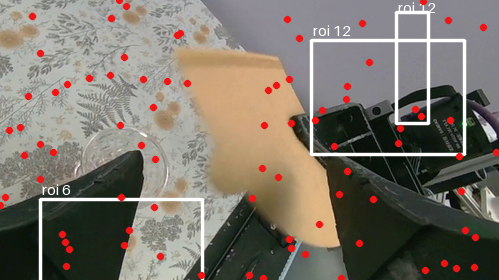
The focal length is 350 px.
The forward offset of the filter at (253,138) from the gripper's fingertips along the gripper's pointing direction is 1 cm.
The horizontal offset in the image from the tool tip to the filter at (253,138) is 1 cm right.
